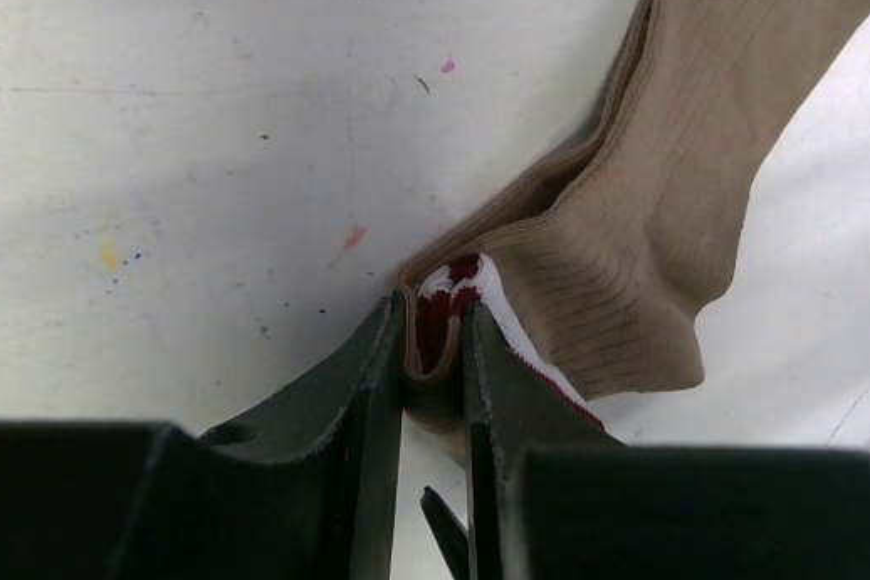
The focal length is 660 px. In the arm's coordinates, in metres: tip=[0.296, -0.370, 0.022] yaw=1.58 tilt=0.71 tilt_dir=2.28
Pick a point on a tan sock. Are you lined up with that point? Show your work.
Tan sock: pixel (736, 81)
Where the gripper would land if lowered vertically: (436, 314)
Error right in the picture: about 0.100 m
Error up in the picture: about 0.040 m
Picture right, in the arm's axes = (cos(yaw), sin(yaw)) = (cos(1.58), sin(1.58)) = (-0.009, 1.000)
Picture up, in the arm's axes = (-sin(yaw), cos(yaw)) = (-1.000, -0.009)
Move = error right * picture right + error up * picture up = 0.100 * (-0.009, 1.000) + 0.040 * (-1.000, -0.009) = (-0.041, 0.100) m
Target = tip + move = (0.296, -0.370) + (-0.041, 0.100) = (0.255, -0.270) m
Length of the move = sqrt((-0.041)^2 + 0.100^2) = 0.108 m
Lined up (within 0.02 m)? 0.108 >= 0.02, so no
